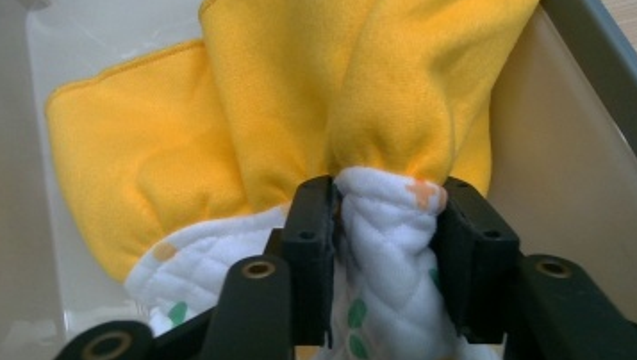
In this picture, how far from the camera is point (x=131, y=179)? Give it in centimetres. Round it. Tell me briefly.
Estimated at 13 cm.
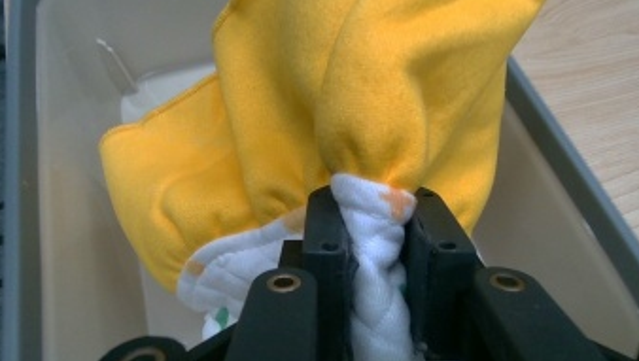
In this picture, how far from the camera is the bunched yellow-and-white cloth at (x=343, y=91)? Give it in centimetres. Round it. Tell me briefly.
Estimated at 8 cm.
